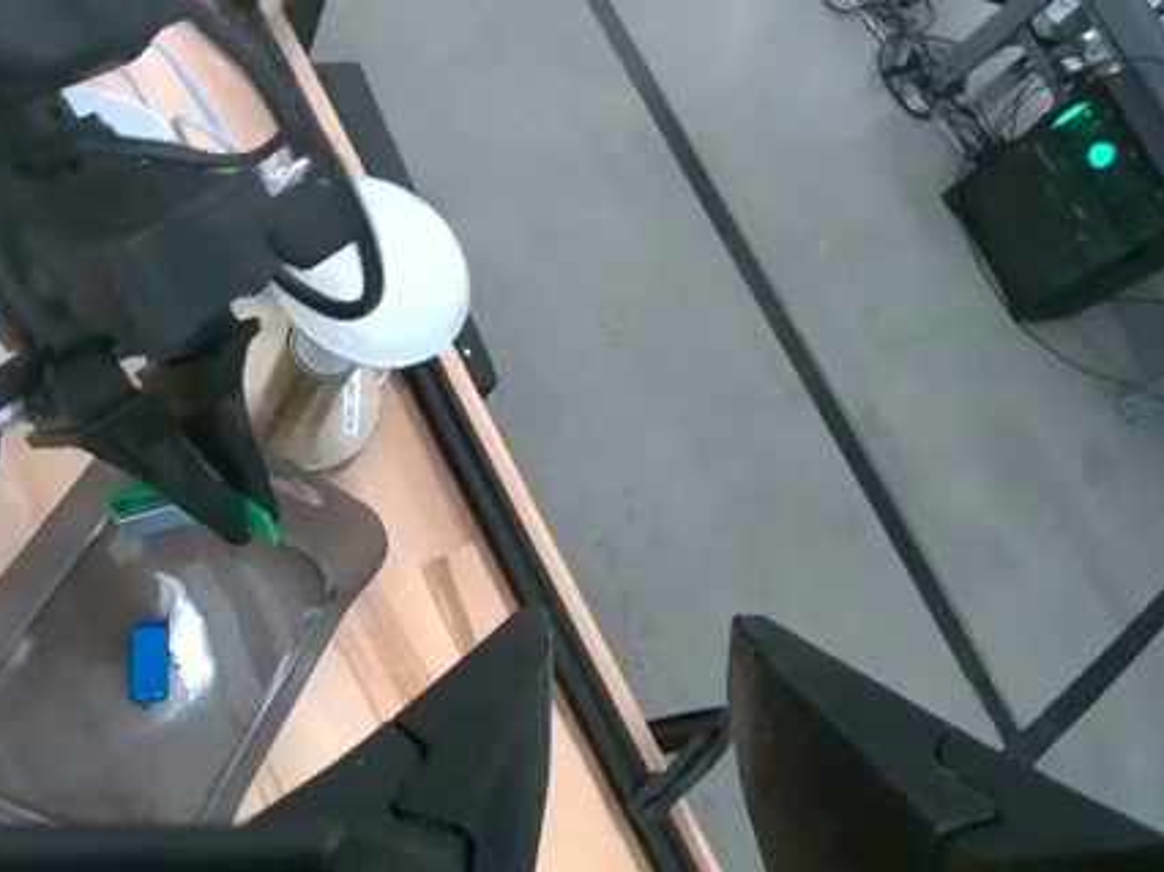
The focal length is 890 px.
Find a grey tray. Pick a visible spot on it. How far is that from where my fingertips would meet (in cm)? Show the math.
Where the fingertips would meet: at (646, 647), depth ≈ 10.9 cm
Grey tray: at (20, 739), depth ≈ 41.6 cm
Ahead = object depth − fingertip depth = 41.6 − 10.9 = 30.7 cm
Right of the fingertips ≈ -26.6 cm
Down from the fingertips ≈ 9.7 cm
Total distance = √(ahead² + right² + down²) = √(30.7² + (-26.6)² + 9.7²) = 41.8 cm
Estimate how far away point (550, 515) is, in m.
1.668
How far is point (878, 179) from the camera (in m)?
2.616
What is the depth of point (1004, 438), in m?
2.449
